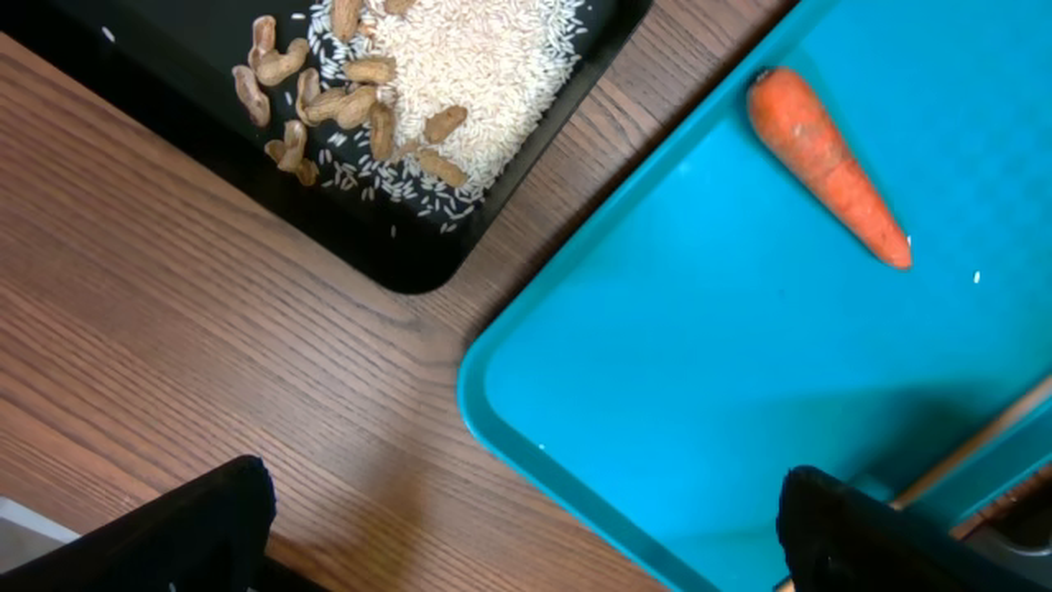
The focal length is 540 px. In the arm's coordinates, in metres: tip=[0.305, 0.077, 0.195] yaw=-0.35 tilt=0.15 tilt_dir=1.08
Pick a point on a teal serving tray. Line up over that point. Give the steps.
Teal serving tray: at (714, 352)
Going straight down, the gripper lands at: (518, 247)
Error right in the image ~ 0.112 m
Error up in the image ~ -0.059 m
Image right, in the arm's axes = (cos(yaw), sin(yaw)) = (cos(-0.35), sin(-0.35)) = (0.939, -0.343)
Image up, in the arm's axes = (-sin(yaw), cos(yaw)) = (0.343, 0.939)
Move = error right * image right + error up * image up = 0.112 * (0.939, -0.343) + (-0.059) * (0.343, 0.939) = (0.085, -0.094) m
Target = tip + move = (0.305, 0.077) + (0.085, -0.094) = (0.390, -0.017) m
Length of the move = sqrt(0.085**2 + (-0.094)**2) = 0.127 m
Lined up to begin with (within 0.02 m)? 0.127 >= 0.02, so no
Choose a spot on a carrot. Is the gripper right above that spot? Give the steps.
Carrot: at (794, 125)
Going straight down, the gripper lands at: (518, 247)
Error right in the image ~ 0.123 m
Error up in the image ~ 0.064 m
Image right, in the arm's axes = (cos(yaw), sin(yaw)) = (cos(-0.35), sin(-0.35)) = (0.939, -0.343)
Image up, in the arm's axes = (-sin(yaw), cos(yaw)) = (0.343, 0.939)
Move = error right * image right + error up * image up = 0.123 * (0.939, -0.343) + 0.064 * (0.343, 0.939) = (0.137, 0.018) m
Target = tip + move = (0.305, 0.077) + (0.137, 0.018) = (0.442, 0.095) m
Length of the move = sqrt(0.137**2 + 0.018**2) = 0.138 m
Lined up (within 0.02 m)? 0.138 >= 0.02, so no
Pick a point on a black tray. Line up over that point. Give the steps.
Black tray: at (158, 73)
Going straight down, the gripper lands at: (518, 247)
Error right in the image ~ -0.175 m
Error up in the image ~ 0.085 m
Image right, in the arm's axes = (cos(yaw), sin(yaw)) = (cos(-0.35), sin(-0.35)) = (0.939, -0.343)
Image up, in the arm's axes = (-sin(yaw), cos(yaw)) = (0.343, 0.939)
Move = error right * image right + error up * image up = -0.175 * (0.939, -0.343) + 0.085 * (0.343, 0.939) = (-0.135, 0.140) m
Target = tip + move = (0.305, 0.077) + (-0.135, 0.140) = (0.170, 0.217) m
Length of the move = sqrt((-0.135)**2 + 0.140**2) = 0.194 m
Lined up to begin with (within 0.02 m)? 0.194 >= 0.02, so no
